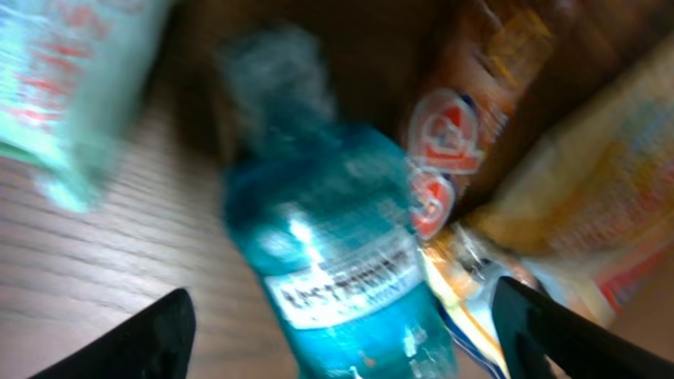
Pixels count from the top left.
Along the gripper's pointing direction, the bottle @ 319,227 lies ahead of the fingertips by 1.1 in.
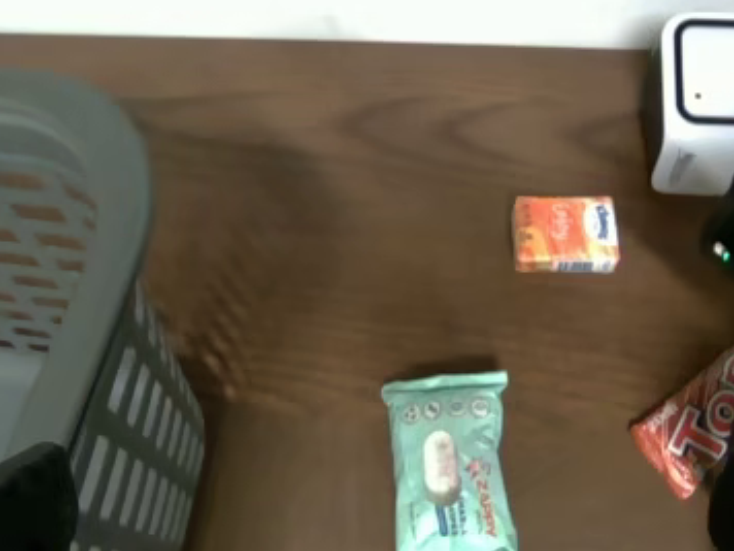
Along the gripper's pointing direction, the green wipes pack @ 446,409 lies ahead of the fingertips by 10.6 in.
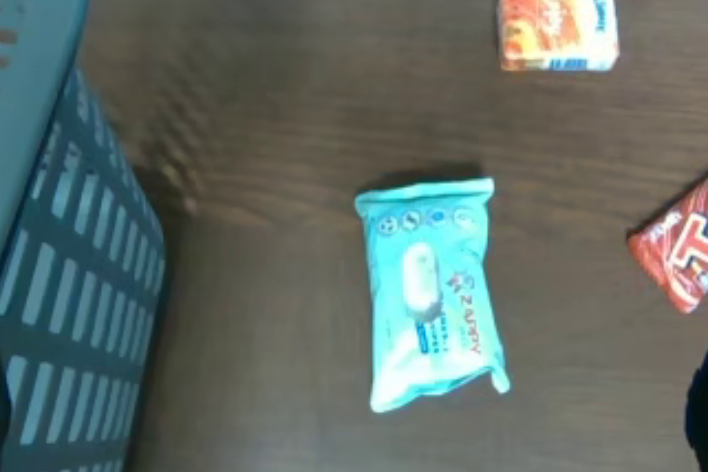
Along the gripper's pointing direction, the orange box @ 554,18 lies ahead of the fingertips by 15.4 in.
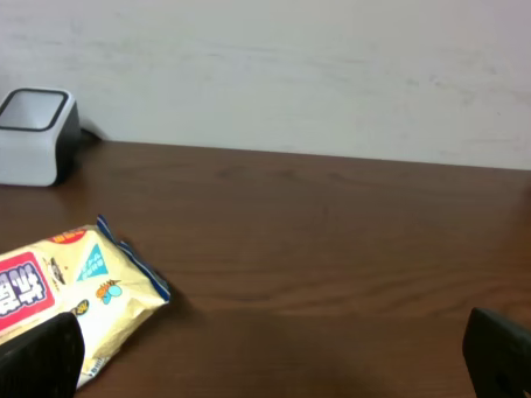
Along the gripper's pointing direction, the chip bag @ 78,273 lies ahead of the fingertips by 6.0 in.
